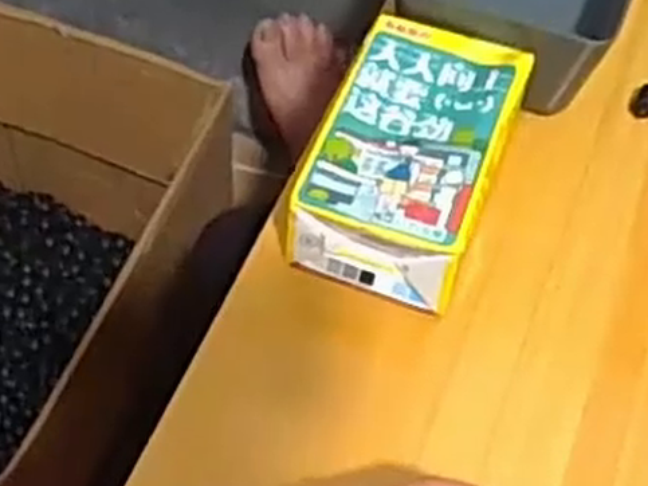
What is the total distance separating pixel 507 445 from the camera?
378 mm

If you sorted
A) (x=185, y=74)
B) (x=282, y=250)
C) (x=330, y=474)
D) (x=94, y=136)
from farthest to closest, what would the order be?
1. (x=94, y=136)
2. (x=185, y=74)
3. (x=282, y=250)
4. (x=330, y=474)

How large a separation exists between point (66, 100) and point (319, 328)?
1.766 ft

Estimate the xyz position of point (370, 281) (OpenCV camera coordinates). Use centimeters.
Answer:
(1.7, 1.4, 40.0)

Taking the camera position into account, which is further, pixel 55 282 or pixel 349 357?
pixel 55 282

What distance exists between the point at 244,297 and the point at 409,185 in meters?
0.074

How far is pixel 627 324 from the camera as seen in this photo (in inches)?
16.11

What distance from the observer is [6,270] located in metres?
0.938

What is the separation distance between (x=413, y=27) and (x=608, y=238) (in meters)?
0.113

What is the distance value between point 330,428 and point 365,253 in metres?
0.067

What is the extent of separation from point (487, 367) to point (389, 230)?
0.066m

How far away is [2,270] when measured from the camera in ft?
3.078

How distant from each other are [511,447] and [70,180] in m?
0.692

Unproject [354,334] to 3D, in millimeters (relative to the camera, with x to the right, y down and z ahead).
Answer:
(11, 35, 399)

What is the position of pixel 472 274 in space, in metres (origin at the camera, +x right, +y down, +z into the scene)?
(0.057, 0.012, 0.417)

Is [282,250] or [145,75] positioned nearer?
[282,250]

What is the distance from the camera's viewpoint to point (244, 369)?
381 mm

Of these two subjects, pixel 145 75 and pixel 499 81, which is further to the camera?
pixel 145 75

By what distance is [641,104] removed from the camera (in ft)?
1.536

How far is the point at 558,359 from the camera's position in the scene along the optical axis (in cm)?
39.9

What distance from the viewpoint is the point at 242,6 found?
3.168ft

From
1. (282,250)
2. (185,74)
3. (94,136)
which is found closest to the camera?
(282,250)

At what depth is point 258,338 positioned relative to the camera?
1.278ft
